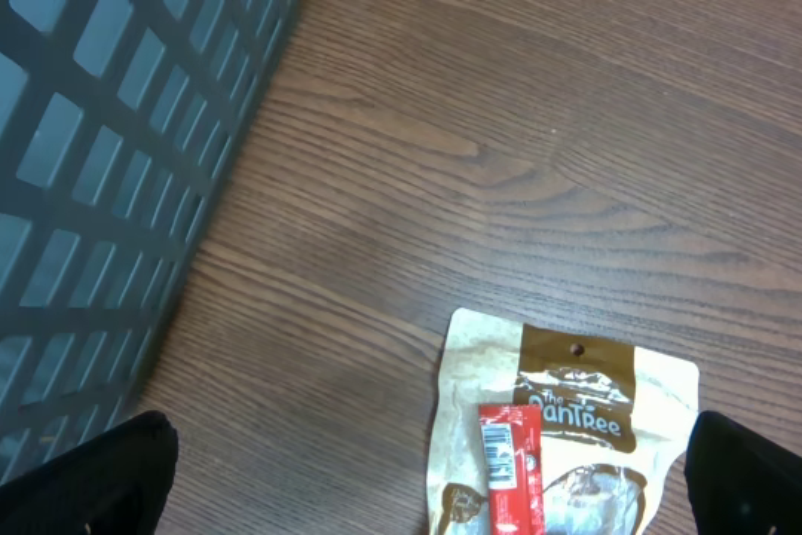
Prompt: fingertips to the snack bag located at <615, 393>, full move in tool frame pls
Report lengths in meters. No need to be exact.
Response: right 0.11 m, down 0.11 m, forward 0.15 m

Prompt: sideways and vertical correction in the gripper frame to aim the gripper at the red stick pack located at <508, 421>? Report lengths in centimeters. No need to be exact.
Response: right 5 cm, down 12 cm

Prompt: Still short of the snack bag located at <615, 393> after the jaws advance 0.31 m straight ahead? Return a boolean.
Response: false

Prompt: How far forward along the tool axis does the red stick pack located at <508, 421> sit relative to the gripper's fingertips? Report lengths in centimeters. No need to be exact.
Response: ~13 cm

